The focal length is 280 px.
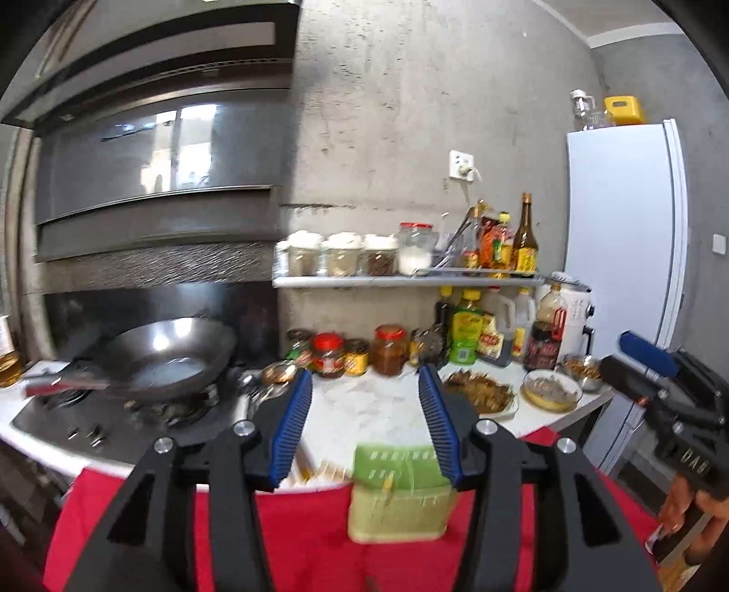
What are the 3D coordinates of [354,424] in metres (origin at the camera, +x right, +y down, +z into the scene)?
(-0.020, 0.254, 0.568)

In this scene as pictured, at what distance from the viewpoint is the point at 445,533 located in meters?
0.299

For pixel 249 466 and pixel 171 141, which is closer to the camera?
pixel 249 466

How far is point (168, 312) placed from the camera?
0.647 m

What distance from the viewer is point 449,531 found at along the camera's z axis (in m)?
0.301

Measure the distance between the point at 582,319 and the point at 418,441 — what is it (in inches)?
28.45

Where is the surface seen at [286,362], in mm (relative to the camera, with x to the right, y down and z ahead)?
(-204, 147, 709)

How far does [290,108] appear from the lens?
1.926 feet

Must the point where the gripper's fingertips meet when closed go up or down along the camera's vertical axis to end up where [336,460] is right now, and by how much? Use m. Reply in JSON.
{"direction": "down", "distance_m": 0.248}

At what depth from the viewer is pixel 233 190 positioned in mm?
583

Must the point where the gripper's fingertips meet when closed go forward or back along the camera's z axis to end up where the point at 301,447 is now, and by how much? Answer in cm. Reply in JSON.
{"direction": "forward", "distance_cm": 35.1}

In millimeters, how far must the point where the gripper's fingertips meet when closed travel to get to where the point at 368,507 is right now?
241

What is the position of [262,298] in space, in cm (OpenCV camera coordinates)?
(-26.8, -2.3, 71.1)

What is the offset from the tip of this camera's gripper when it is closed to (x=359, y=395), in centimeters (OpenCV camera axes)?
(-1.1, 18.8, 55.2)

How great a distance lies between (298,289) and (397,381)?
36.8 cm

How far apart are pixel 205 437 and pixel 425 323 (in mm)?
683

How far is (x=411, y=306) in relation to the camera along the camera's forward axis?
830mm

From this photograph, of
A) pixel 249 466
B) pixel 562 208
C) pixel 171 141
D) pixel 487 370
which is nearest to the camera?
pixel 249 466

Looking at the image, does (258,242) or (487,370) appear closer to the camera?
(258,242)

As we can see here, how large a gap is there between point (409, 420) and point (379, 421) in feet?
0.228

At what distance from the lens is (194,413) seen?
504mm

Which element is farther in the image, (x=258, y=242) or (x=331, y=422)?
(x=258, y=242)

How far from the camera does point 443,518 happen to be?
282 millimetres

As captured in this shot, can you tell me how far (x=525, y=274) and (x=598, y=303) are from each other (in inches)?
15.68

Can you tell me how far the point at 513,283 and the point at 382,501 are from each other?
2.304ft

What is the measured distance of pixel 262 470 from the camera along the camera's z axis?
6.3 cm

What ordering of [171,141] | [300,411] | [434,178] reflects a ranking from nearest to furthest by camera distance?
[300,411]
[171,141]
[434,178]
